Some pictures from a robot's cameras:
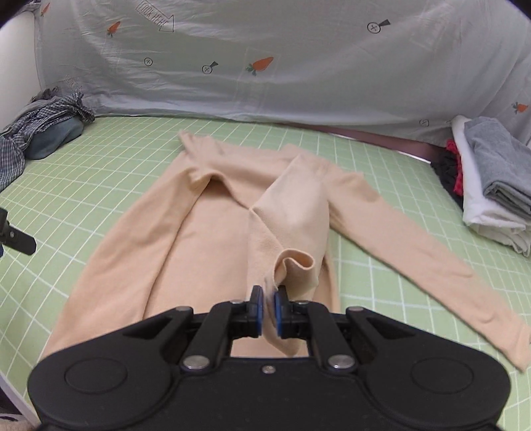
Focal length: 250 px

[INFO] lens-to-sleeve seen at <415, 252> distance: 29.4 cm
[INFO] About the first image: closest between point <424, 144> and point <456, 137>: point <456, 137>
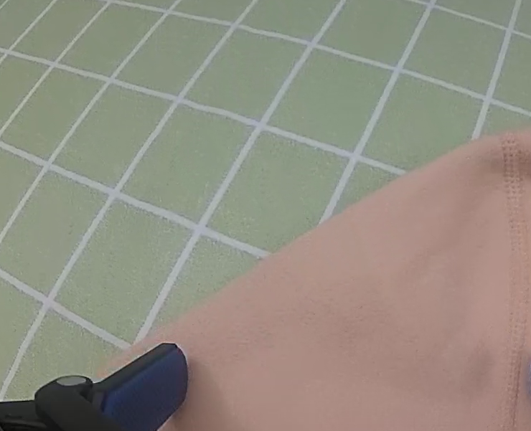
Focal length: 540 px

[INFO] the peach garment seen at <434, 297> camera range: 15.0 cm
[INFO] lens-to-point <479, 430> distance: 13.3 cm
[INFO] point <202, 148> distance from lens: 20.0 cm
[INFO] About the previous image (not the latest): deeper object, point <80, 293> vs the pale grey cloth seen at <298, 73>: the pale grey cloth seen at <298, 73>
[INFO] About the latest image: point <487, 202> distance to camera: 16.2 cm
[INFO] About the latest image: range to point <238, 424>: 13.9 cm
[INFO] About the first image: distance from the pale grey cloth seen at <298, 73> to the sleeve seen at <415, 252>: 44.8 cm
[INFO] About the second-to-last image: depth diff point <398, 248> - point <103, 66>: -22.3 cm
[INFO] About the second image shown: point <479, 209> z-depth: 16.2 cm
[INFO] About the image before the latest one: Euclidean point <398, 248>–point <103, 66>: 91.5 cm
